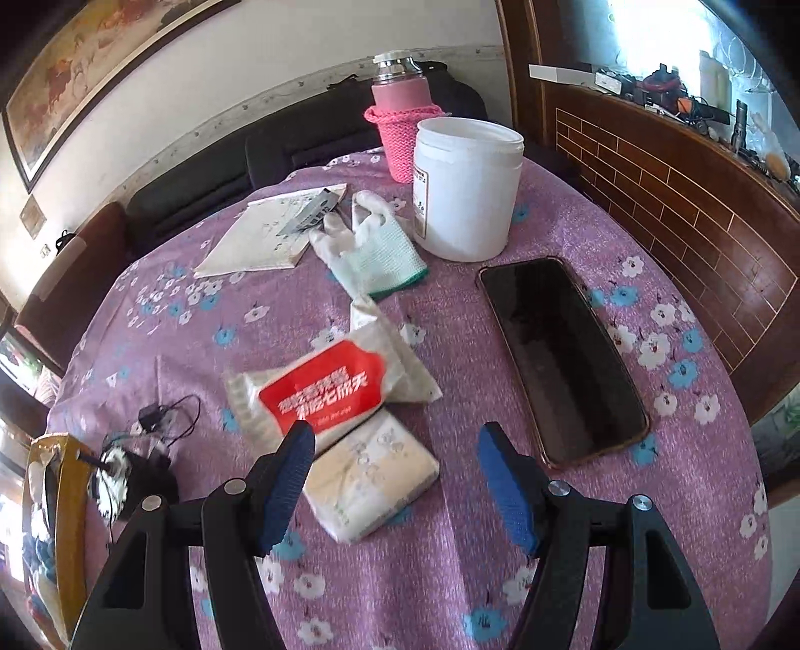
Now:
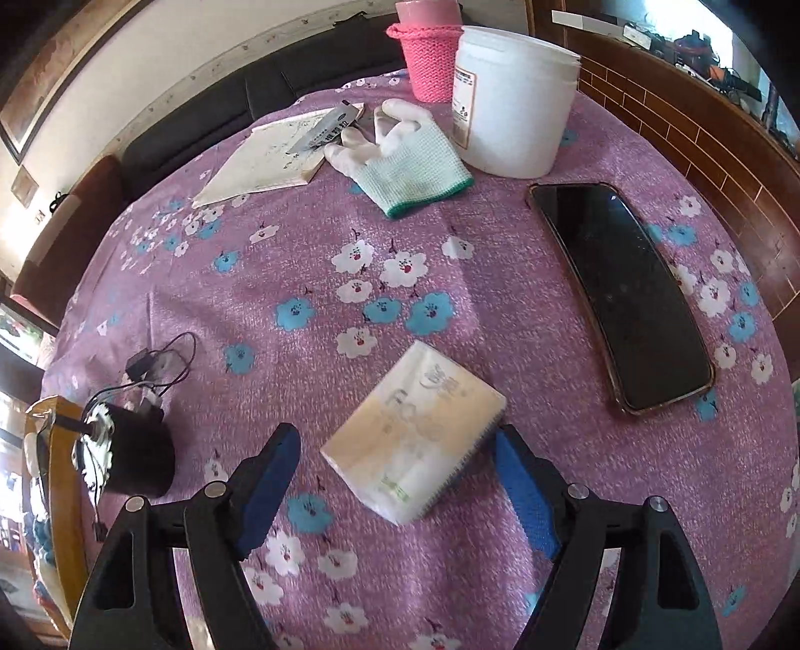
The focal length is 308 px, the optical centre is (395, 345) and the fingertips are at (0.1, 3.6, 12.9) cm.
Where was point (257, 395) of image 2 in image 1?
[248, 450]
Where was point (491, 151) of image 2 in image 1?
[445, 240]
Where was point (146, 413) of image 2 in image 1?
[155, 460]
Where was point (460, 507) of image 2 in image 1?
[405, 542]
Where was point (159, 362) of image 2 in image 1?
[166, 417]
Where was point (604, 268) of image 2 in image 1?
[542, 338]
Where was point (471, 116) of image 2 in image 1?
[426, 210]
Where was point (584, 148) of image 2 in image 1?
[536, 223]
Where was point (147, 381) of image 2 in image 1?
[156, 432]
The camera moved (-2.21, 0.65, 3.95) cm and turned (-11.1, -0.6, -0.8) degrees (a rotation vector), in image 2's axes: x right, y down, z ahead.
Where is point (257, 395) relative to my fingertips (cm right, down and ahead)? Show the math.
In image 1: (248, 450)
Lens distortion: too large to triangulate
Estimated depth ≈ 16.0 cm
Right of the camera ≈ -7.8 cm
Down from the camera ≈ 2.8 cm
From the fingertips = (right, down, depth) − fingertips = (-7.8, 2.8, 16.0) − (0.1, 3.6, 12.9) = (-7.9, -0.8, 3.1) cm
Is that point where the fingertips would close? no
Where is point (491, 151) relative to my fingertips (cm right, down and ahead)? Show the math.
In image 1: (445, 240)
Lens distortion: too large to triangulate
Estimated depth ≈ 17.2 cm
Right of the camera ≈ 6.6 cm
Down from the camera ≈ -13.2 cm
From the fingertips = (right, down, depth) − fingertips = (6.6, -13.2, 17.2) − (0.1, 3.6, 12.9) = (6.5, -16.8, 4.3) cm
Is that point where the fingertips would close? no
